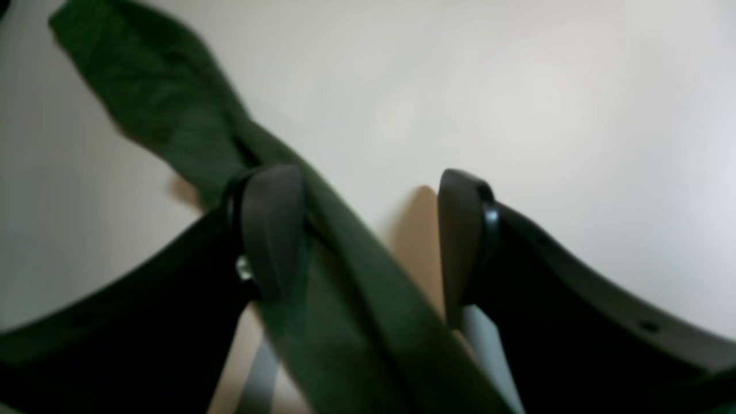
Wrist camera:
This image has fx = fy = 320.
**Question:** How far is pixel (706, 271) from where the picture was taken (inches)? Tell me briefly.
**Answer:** Judging by eye, pixel (706, 271) is 3.7 in from the camera.

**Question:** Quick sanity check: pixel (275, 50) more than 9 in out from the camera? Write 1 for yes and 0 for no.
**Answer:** 0

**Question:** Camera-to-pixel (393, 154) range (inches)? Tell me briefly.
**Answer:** Pixel (393, 154) has a depth from the camera of 5.1 in.

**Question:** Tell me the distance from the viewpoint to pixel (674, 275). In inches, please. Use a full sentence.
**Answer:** Relative to the camera, pixel (674, 275) sits at a depth of 3.8 in.

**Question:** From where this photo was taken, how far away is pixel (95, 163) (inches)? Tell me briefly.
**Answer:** Looking through the camera, pixel (95, 163) is about 7.5 in away.

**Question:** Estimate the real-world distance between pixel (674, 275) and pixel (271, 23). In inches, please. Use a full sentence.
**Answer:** In the real scene, pixel (674, 275) and pixel (271, 23) are separated by 7.8 in, point to point.

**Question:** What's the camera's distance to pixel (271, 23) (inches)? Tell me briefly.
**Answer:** Pixel (271, 23) is at a depth of 6.5 in.

